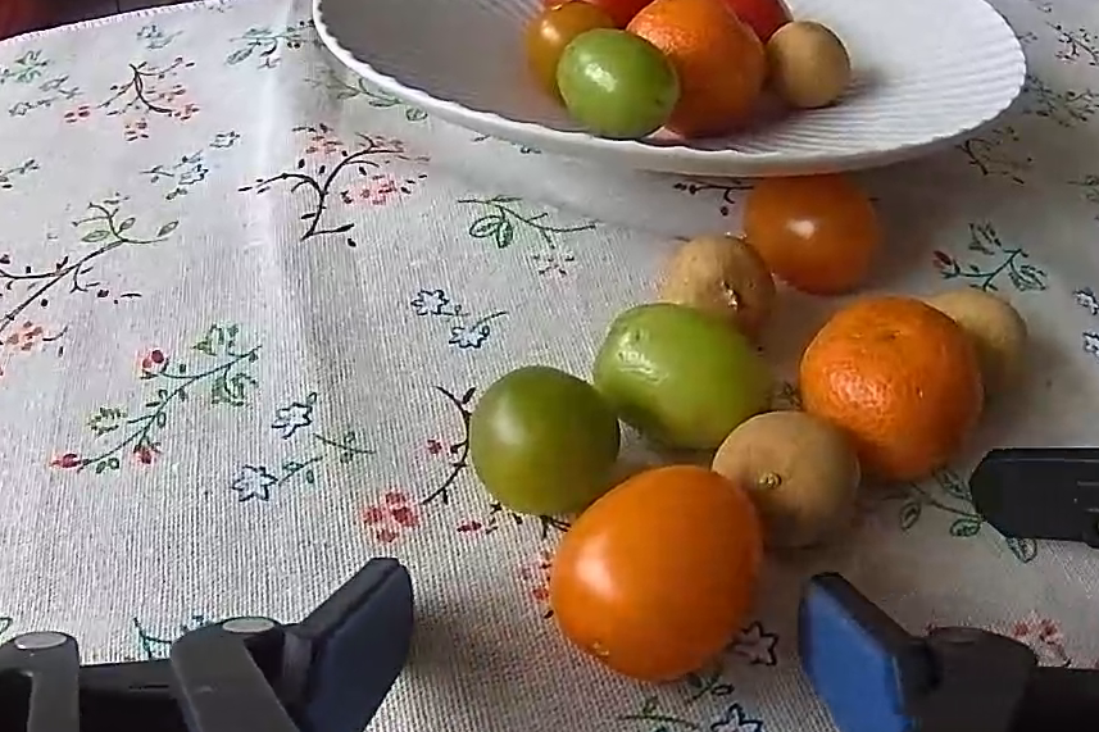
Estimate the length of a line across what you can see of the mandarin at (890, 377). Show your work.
Physical span ~ 3.4 cm
Opposite edges: (830, 317), (960, 447)
Span in pixels = sqrt((960 - 830)**2 + (447 - 317)**2) = 184 px
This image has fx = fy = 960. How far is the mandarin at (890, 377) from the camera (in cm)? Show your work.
Depth = focal length * physical span / span in pixels = 960 * 3.4 / 184 = 17.7 cm
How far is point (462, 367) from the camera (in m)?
0.196
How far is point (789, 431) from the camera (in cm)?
15.9
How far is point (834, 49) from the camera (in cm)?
24.6
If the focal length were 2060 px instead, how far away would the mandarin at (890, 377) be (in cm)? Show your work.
Depth = focal length * physical span / span in pixels = 2060 * 3.4 / 184 = 38.1 cm
